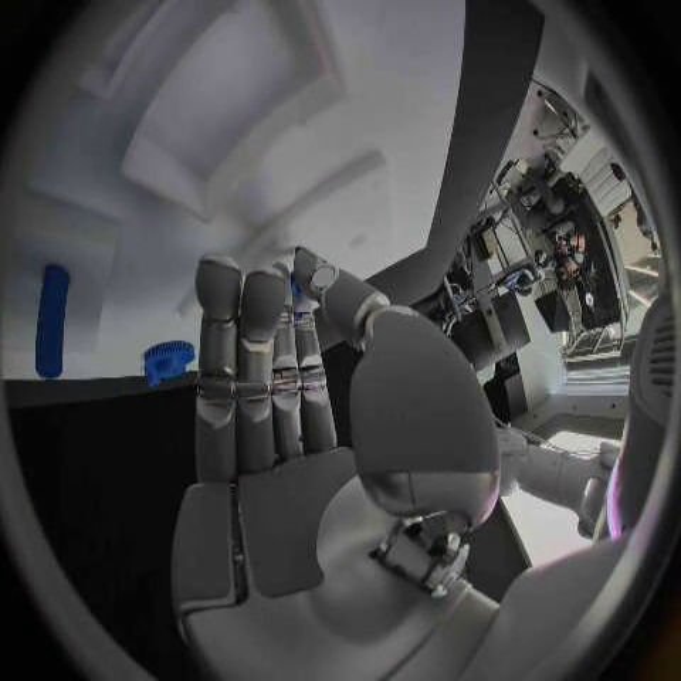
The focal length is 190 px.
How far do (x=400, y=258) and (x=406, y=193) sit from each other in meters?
0.12

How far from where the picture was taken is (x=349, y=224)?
5.47 inches

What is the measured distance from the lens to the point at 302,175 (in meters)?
0.09

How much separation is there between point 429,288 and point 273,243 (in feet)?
1.58

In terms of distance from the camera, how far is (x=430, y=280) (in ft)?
1.35

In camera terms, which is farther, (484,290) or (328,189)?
(484,290)

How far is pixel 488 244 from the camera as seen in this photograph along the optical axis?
914 millimetres

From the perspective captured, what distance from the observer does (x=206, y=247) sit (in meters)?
0.10

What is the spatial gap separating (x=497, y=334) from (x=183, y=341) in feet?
4.30

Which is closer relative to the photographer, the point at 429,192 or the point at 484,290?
the point at 429,192

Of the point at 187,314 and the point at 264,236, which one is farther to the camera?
the point at 187,314

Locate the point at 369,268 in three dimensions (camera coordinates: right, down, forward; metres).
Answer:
(0.043, -0.071, 0.229)

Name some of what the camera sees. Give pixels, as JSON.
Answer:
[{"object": "blue peg", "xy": [53, 319]}]

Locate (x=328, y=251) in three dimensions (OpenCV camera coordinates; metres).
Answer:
(-0.006, -0.062, 0.160)

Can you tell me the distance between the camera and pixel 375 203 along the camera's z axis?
0.13m

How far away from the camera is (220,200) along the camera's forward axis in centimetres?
7.8

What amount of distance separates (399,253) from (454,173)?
10.9 cm

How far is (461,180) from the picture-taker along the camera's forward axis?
0.13m
